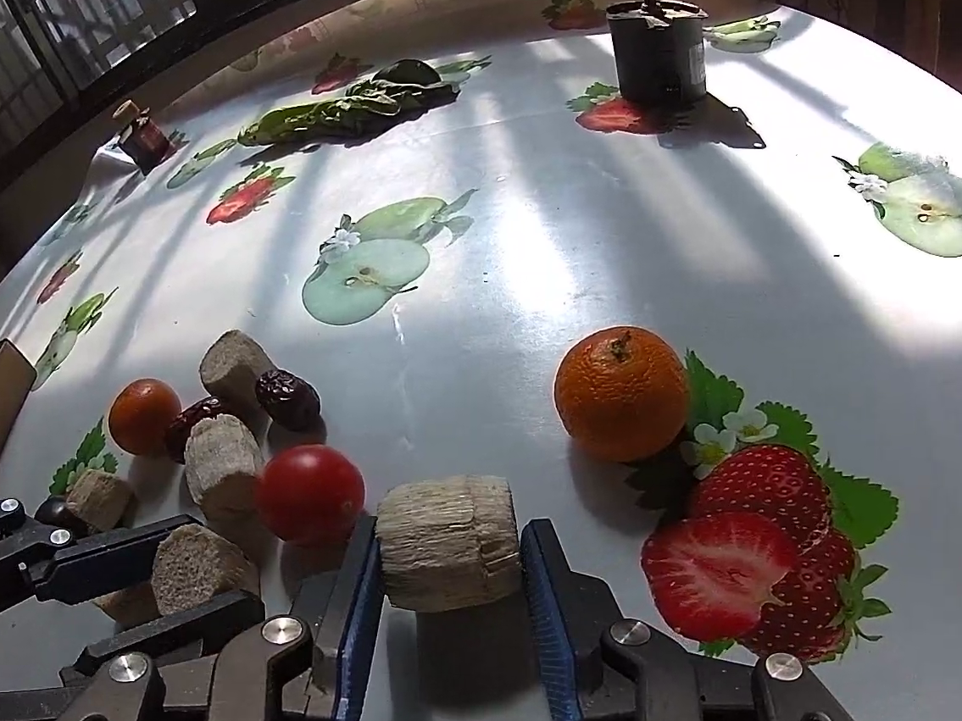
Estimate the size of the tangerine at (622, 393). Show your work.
True span ≈ 3.3 cm
Edge pixels: (595, 332), (649, 455)
Apparent span = √((649 − 595)² + (455 − 332)²) = 134 px
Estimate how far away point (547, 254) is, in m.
0.19
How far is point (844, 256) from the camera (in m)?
0.15
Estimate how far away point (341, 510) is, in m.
0.13
